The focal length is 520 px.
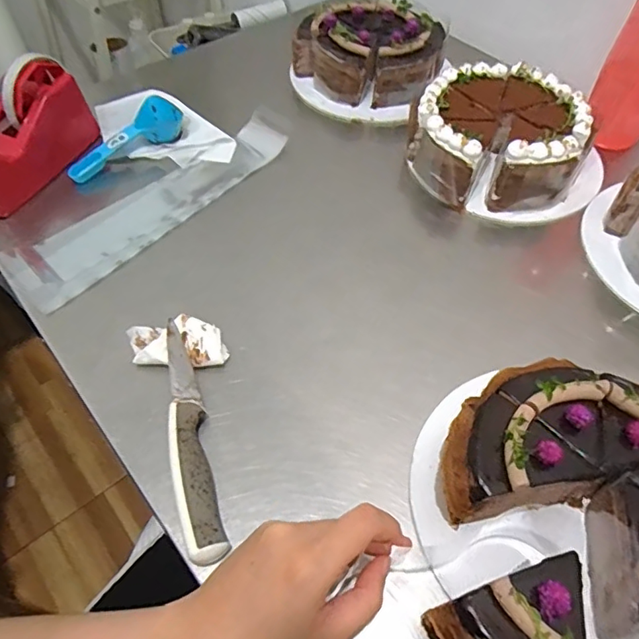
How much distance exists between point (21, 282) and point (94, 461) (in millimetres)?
772

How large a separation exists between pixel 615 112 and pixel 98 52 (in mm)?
1013

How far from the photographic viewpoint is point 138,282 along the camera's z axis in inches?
18.95

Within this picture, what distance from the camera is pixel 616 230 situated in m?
0.515

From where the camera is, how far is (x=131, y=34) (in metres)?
1.277

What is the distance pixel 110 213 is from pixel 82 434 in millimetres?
773

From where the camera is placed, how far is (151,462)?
37.8 cm

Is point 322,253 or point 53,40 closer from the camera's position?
point 322,253

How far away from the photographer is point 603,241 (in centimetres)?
51.3

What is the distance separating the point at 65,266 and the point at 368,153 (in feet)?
1.201

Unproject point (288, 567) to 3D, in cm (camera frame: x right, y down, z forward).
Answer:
(-1.5, 11.9, 25.2)

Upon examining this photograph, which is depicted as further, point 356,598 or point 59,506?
point 59,506

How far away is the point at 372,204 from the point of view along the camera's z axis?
562 mm

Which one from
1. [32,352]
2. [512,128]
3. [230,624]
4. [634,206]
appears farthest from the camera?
[32,352]

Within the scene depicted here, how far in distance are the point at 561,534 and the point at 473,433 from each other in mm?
94

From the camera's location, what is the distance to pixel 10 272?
47.4cm

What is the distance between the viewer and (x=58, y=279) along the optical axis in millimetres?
474

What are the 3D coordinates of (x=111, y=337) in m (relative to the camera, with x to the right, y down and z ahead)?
(-0.177, 0.015, 0.444)

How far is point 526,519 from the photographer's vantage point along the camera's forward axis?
361mm

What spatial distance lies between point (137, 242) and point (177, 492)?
0.864 feet

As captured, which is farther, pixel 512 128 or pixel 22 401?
pixel 22 401

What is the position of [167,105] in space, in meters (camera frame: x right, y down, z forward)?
(-0.179, -0.253, 0.616)

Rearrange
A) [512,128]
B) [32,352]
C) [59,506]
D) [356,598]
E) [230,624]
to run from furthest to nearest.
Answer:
[32,352] → [59,506] → [512,128] → [356,598] → [230,624]
